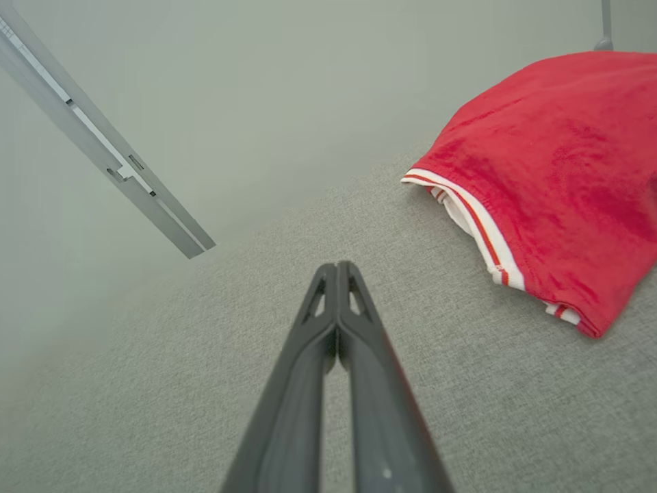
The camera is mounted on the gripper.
The point at (631, 57) lies at roughly 24 centimeters from the camera.
The camera is separated from the garment at pixel (573, 171) by 21 centimeters.
The camera's distance to the point at (606, 413) comes out to 15 centimeters.
Of the two, the point at (651, 456) and the point at (48, 120), the farther is the point at (48, 120).
The vector from the point at (651, 456) to the garment at pixel (573, 171) has a length of 15 centimeters.
In terms of distance to the camera, between the point at (243, 407) and the point at (215, 121) the larger belongs to the point at (215, 121).
